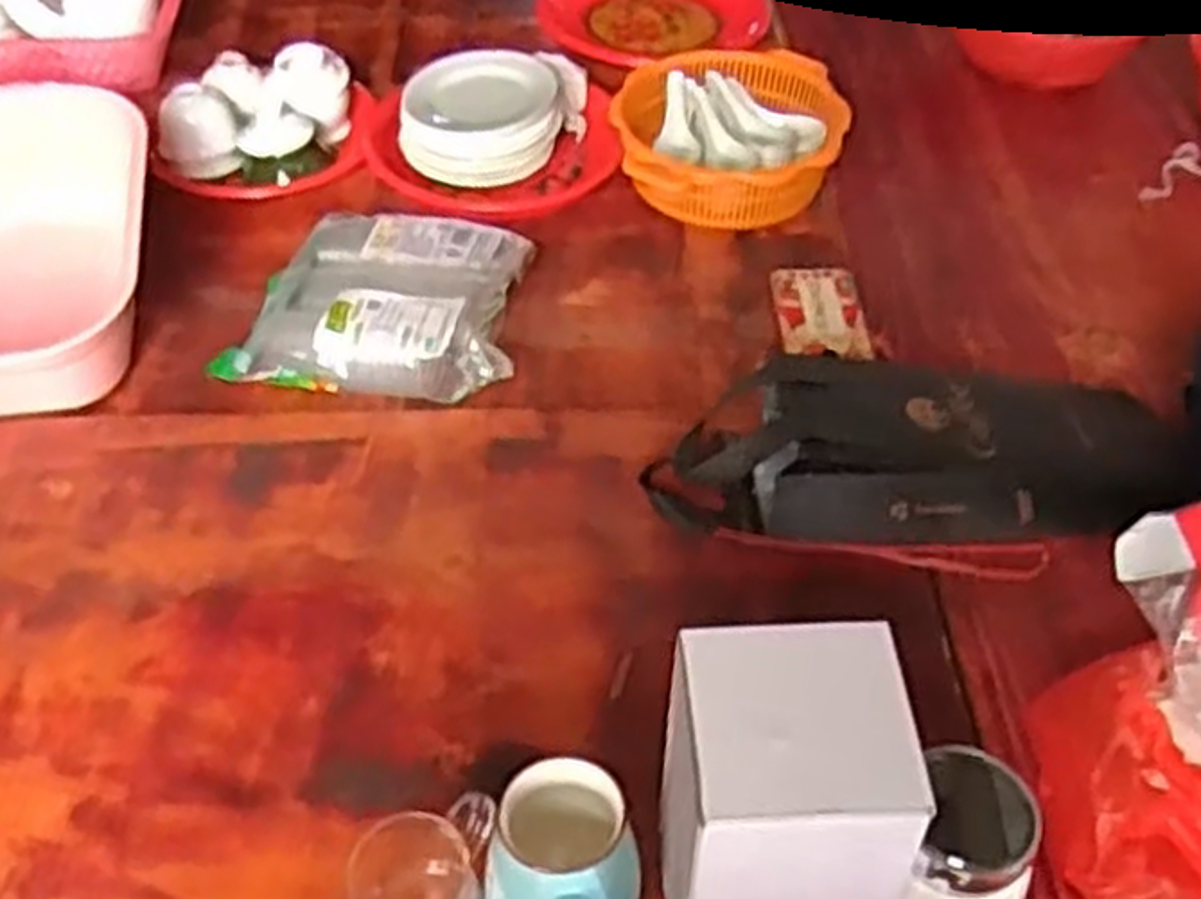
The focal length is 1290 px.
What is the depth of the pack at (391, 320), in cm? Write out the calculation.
Endpoints: (231, 346), (512, 375)
Physical span ≈ 23.5 cm
Span in the image = sqrt((512 - 231)^2 + (375 - 346)^2) = 282 px
Depth = focal length * physical span / span in the image = 1290 * 23.5 / 282 = 107.5 cm
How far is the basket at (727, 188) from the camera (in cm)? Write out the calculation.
Endpoints: (611, 124), (852, 124)
Physical span ≈ 23.1 cm
Span in the image = 852 - 611 = 241 px
Depth = focal length * physical span / span in the image = 1290 * 23.1 / 241 = 123.6 cm
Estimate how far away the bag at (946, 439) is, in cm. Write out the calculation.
Endpoints: (678, 443), (1179, 488)
Physical span ≈ 36.5 cm
Span in the image = sqrt((1179 - 678)^2 + (488 - 443)^2) = 503 px
Depth = focal length * physical span / span in the image = 1290 * 36.5 / 503 = 93.6 cm
